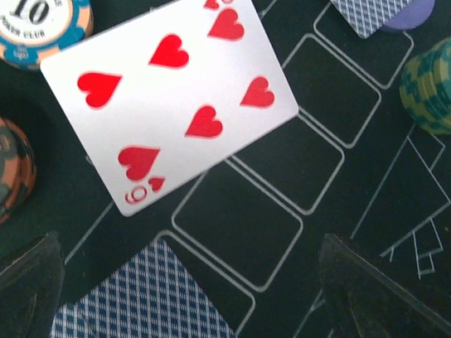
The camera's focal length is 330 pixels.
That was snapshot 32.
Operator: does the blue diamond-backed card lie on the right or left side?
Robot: Left.
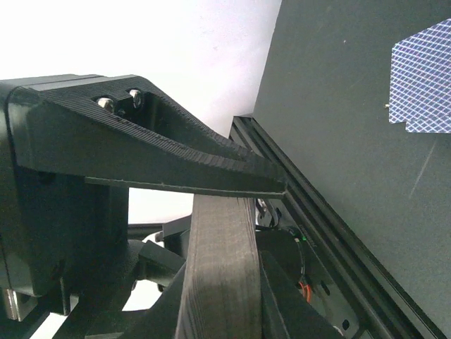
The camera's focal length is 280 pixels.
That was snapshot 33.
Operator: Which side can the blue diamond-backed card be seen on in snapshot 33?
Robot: Right.
